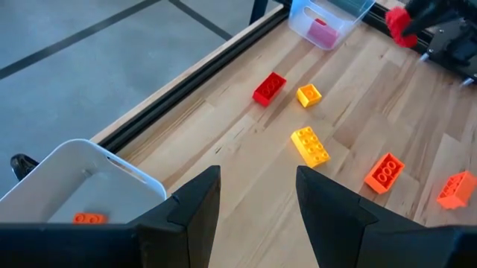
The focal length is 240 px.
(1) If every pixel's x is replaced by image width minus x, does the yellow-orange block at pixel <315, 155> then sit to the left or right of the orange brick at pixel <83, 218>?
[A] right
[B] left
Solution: B
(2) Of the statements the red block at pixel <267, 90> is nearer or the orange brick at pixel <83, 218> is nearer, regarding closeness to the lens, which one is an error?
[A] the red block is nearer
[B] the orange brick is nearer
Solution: A
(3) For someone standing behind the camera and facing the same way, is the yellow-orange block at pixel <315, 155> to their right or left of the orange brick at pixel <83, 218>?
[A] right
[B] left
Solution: A
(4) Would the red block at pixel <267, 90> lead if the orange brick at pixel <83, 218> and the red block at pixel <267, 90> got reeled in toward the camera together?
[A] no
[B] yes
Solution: A
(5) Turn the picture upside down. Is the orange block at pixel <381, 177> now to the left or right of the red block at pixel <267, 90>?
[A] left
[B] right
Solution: A
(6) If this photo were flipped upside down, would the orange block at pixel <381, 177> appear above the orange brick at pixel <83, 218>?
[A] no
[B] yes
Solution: A
